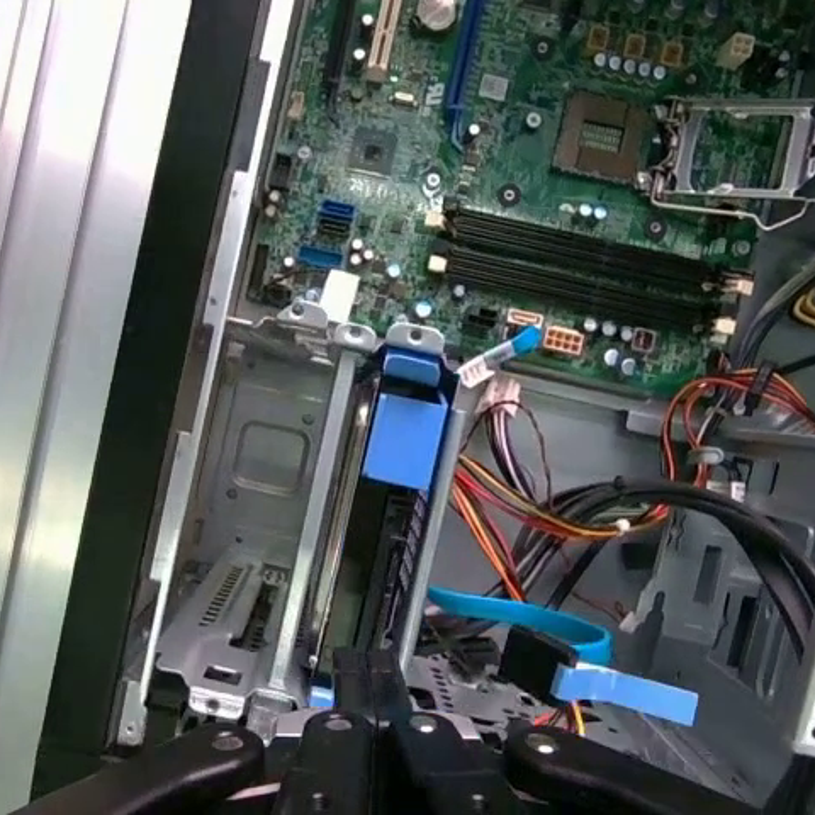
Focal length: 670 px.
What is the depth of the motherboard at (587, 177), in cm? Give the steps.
Real span ~ 24.1 cm
Endpoints: (279, 133), (766, 203)
Span in pixels = sqrt((766 - 279)**2 + (203 - 133)**2) = 492 px
Distance from the camera = focal length * real span / span in pixels = 670 * 24.1 / 492 = 32.8 cm
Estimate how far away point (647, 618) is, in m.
0.349
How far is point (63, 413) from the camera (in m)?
0.368
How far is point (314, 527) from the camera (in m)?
0.208
